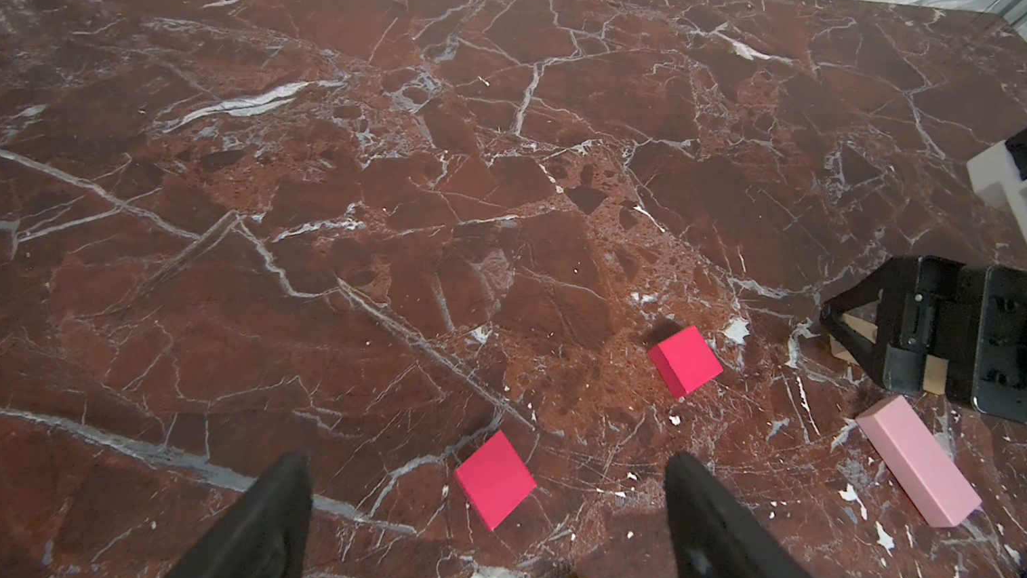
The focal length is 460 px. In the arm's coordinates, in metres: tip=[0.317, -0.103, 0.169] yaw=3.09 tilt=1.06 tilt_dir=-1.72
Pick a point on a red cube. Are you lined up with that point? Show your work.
Red cube: pixel (682, 356)
Spot straight below the gripper: (432, 522)
Error right in the picture: about 0.142 m
Error up in the picture: about 0.078 m
Picture right, in the arm's axes = (cos(yaw), sin(yaw)) = (cos(3.09), sin(3.09)) = (-0.999, 0.052)
Picture up, in the arm's axes = (-sin(yaw), cos(yaw)) = (-0.052, -0.999)
Move = error right * picture right + error up * picture up = 0.142 * (-0.999, 0.052) + 0.078 * (-0.052, -0.999) = (-0.146, -0.071) m
Target = tip + move = (0.317, -0.103) + (-0.146, -0.071) = (0.171, -0.174) m
Length of the move = sqrt((-0.146)^2 + (-0.071)^2) = 0.162 m
Lined up (within 0.02 m)? 0.162 >= 0.02, so no
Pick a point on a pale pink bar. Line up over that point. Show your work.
Pale pink bar: pixel (918, 461)
Spot straight below the gripper: (432, 522)
Error right in the picture: about 0.280 m
Error up in the picture: about 0.027 m
Picture right, in the arm's axes = (cos(yaw), sin(yaw)) = (cos(3.09), sin(3.09)) = (-0.999, 0.052)
Picture up, in the arm's axes = (-sin(yaw), cos(yaw)) = (-0.052, -0.999)
Move = error right * picture right + error up * picture up = 0.280 * (-0.999, 0.052) + 0.027 * (-0.052, -0.999) = (-0.281, -0.012) m
Target = tip + move = (0.317, -0.103) + (-0.281, -0.012) = (0.036, -0.115) m
Length of the move = sqrt((-0.281)^2 + (-0.012)^2) = 0.281 m
Lined up before moving (within 0.02 m)? 0.281 >= 0.02, so no
